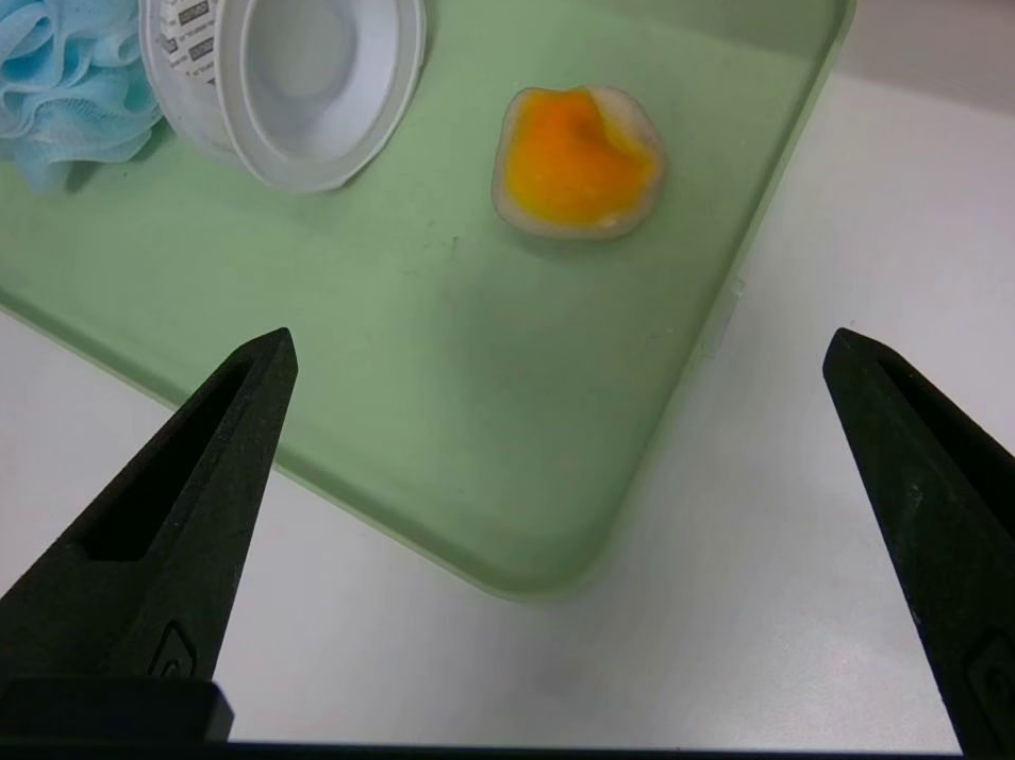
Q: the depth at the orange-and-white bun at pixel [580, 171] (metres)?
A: 0.232 metres
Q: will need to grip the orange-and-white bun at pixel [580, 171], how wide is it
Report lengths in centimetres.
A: 6.0 centimetres
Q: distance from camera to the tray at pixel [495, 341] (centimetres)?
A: 27.2 centimetres
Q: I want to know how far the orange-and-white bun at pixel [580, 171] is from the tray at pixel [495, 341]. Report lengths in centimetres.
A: 7.4 centimetres
